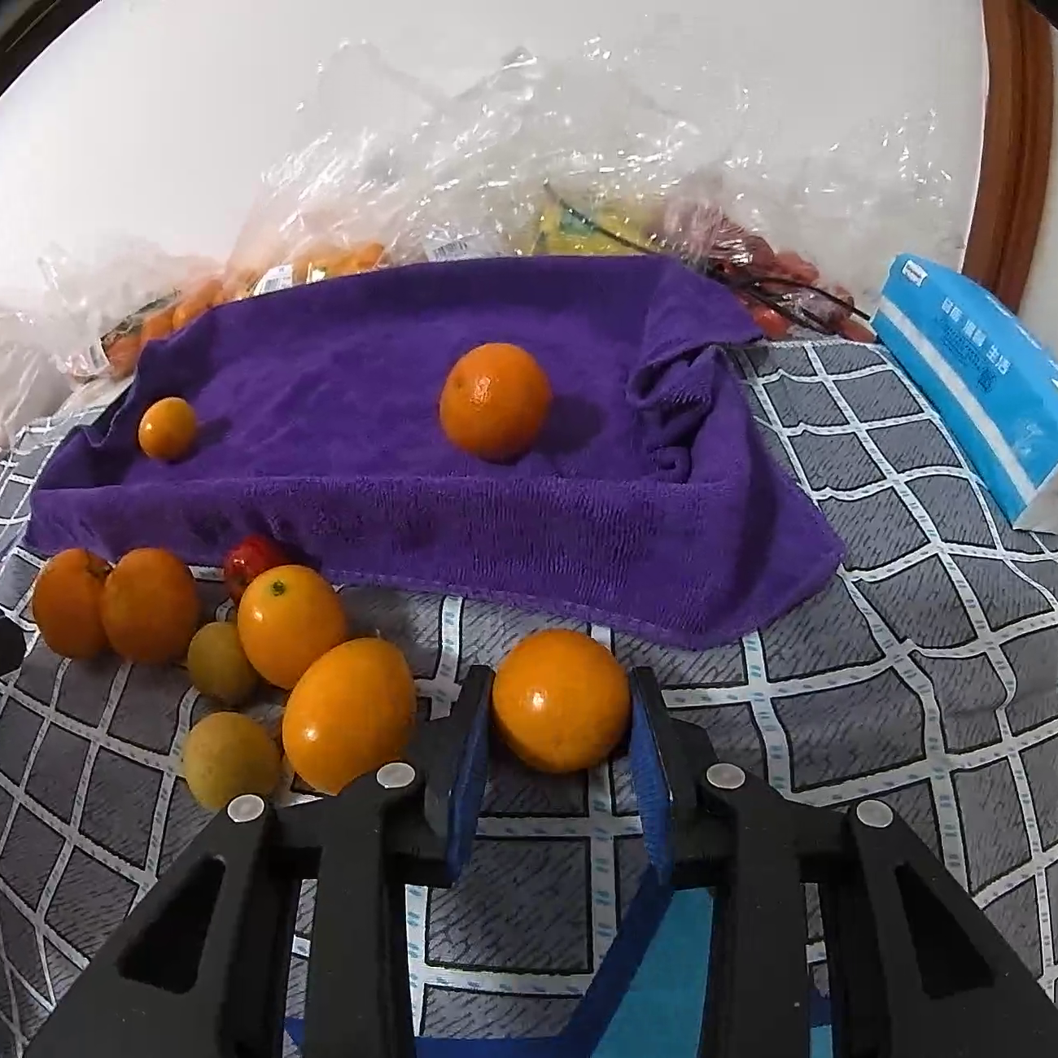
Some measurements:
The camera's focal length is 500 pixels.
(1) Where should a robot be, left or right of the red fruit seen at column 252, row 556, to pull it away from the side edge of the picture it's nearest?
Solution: Right.
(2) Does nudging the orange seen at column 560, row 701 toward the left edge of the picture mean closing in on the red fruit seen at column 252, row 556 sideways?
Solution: Yes.
